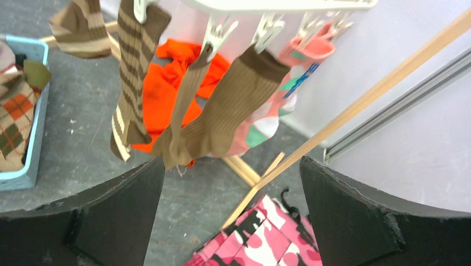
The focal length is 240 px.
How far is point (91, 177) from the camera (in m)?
0.46
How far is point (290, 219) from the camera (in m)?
0.52
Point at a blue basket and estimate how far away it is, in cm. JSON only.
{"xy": [18, 179], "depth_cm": 36.2}
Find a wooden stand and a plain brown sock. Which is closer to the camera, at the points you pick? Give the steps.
Wooden stand: pixel (458, 27), depth: about 22.7 cm
Plain brown sock: pixel (249, 83), depth: about 30.9 cm
Compare the depths: 22.7 < 30.9
Closer to the camera: wooden stand
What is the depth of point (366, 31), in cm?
53.4
